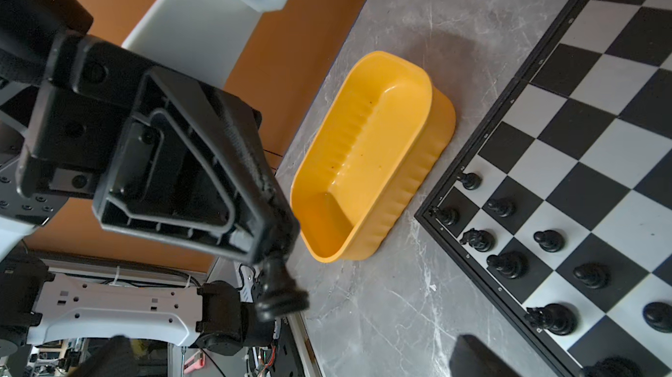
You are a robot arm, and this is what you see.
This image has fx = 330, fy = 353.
tool tip to the yellow tray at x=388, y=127, distance please
Roughly is fine.

40 centimetres

What distance along the pointing axis separates the jaws from the black pawn at x=662, y=316? Roughly is fine.

7 centimetres

Determine whether the board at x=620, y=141 is within 50 centimetres of the end-effector fingertips. Return a boolean.

true

I need to line up with the black pawn at x=662, y=316. How far sideways? Roughly is fine.

right by 22 centimetres

